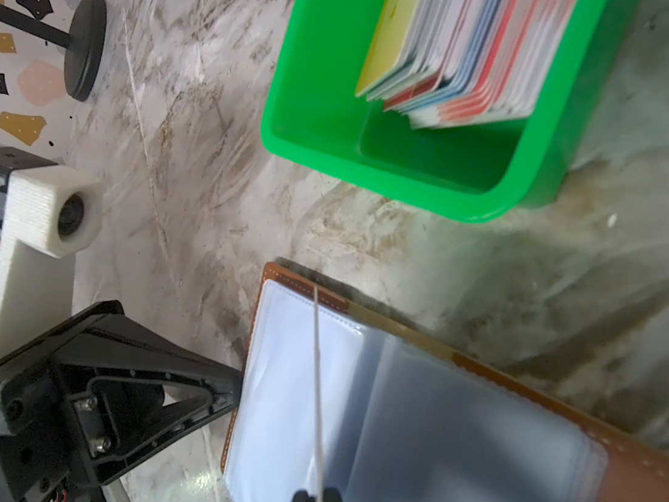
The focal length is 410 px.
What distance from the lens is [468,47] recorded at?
3.96 inches

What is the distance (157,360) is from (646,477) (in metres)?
0.174

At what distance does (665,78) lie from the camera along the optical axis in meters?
0.102

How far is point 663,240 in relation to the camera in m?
0.097

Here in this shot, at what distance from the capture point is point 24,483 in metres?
0.158

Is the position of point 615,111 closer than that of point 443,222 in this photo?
Yes

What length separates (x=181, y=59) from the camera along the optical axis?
305 millimetres

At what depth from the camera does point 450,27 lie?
4.05 inches

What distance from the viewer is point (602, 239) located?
0.105m

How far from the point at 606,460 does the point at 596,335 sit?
27 millimetres

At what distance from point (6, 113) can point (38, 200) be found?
534 millimetres

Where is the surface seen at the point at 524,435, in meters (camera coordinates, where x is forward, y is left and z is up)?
(0.101, -0.047, -0.043)

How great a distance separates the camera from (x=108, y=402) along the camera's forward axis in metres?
0.180

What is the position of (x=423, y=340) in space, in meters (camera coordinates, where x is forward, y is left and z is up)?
(0.133, -0.028, -0.027)

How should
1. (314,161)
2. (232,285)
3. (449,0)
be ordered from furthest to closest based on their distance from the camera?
(232,285) → (314,161) → (449,0)

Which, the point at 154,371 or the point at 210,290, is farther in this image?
the point at 210,290

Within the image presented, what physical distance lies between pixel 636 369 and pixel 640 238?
0.093 ft

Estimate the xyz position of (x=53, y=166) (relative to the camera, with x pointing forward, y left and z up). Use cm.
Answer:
(17.5, 12.2, 3.4)

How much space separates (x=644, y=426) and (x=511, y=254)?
0.049 m

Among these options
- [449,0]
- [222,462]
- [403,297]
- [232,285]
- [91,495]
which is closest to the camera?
[449,0]

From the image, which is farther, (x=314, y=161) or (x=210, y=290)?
(x=210, y=290)

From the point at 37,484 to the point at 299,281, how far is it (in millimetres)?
141

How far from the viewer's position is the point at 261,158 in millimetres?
216
